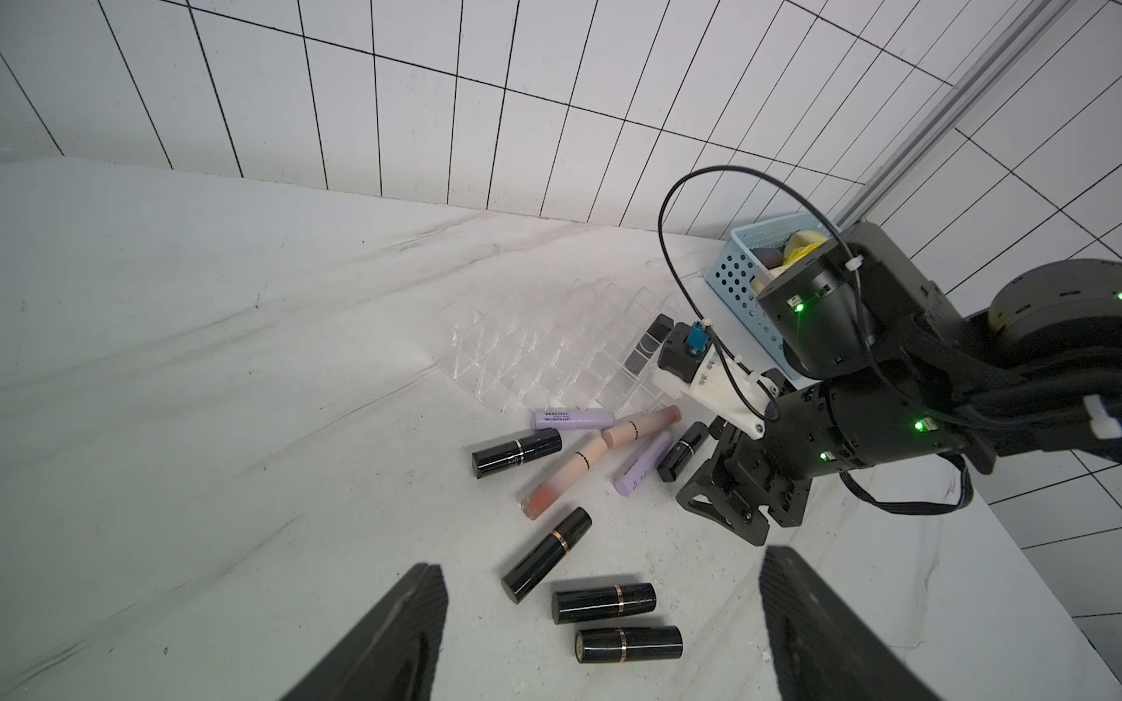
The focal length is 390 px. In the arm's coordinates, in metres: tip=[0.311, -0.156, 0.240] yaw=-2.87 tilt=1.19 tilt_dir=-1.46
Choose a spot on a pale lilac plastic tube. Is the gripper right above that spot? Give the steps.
Pale lilac plastic tube: pixel (656, 451)
Spot straight below the gripper: (458, 652)
Error right in the image: about 0.162 m
Error up in the image: about 0.155 m
Image right, in the arm's axes = (cos(yaw), sin(yaw)) = (cos(-2.87), sin(-2.87)) = (-0.963, -0.268)
Image up, in the arm's axes = (-sin(yaw), cos(yaw)) = (0.268, -0.963)
Move = error right * image right + error up * image up = 0.162 * (-0.963, -0.268) + 0.155 * (0.268, -0.963) = (-0.114, -0.193) m
New position = tip + move = (0.311, -0.156) + (-0.114, -0.193) = (0.197, -0.349) m
Distance to move = sqrt((-0.114)^2 + (-0.193)^2) = 0.224 m
Lined up (within 0.02 m)? 0.224 >= 0.02, so no
